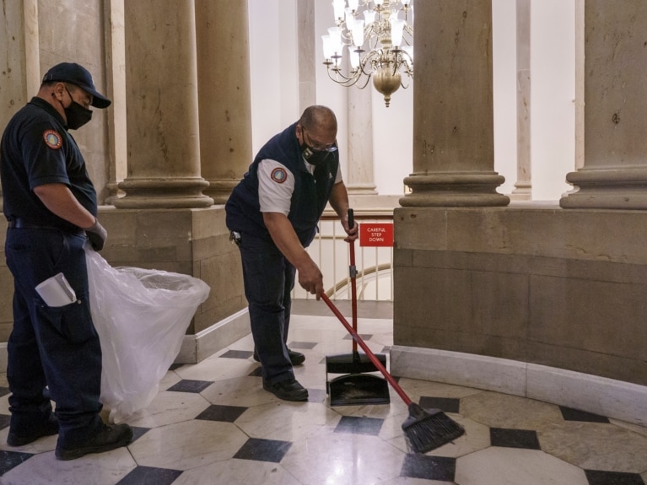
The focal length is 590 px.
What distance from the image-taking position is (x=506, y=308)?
139 inches

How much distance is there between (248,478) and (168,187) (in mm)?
2426

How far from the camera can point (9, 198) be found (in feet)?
8.65

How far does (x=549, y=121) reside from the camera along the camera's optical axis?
10.5 metres

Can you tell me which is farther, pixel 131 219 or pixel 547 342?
pixel 131 219

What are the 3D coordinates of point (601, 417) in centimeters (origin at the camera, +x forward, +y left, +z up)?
(310, -148, -93)

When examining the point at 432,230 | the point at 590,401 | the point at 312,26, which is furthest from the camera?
the point at 312,26

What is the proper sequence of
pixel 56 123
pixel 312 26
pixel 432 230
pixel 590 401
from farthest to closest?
pixel 312 26 > pixel 432 230 > pixel 590 401 > pixel 56 123

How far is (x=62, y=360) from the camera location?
266 cm

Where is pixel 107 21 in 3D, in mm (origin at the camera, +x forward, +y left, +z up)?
(5515, 2013, 2061)

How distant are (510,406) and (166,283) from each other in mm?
2065

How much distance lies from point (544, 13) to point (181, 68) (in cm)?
846

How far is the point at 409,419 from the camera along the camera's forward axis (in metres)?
2.74

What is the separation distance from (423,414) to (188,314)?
1356 mm

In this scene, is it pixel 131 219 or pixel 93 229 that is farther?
pixel 131 219

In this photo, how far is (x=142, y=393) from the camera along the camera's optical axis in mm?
3051

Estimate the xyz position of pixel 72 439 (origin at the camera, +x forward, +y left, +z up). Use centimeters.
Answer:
(272, 115, -91)

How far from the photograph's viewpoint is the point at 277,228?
10.1 feet

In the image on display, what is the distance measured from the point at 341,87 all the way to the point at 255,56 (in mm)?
1890

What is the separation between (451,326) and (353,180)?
329 inches

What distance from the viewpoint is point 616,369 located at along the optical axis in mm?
3124

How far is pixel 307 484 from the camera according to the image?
8.06 ft

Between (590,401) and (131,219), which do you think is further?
(131,219)
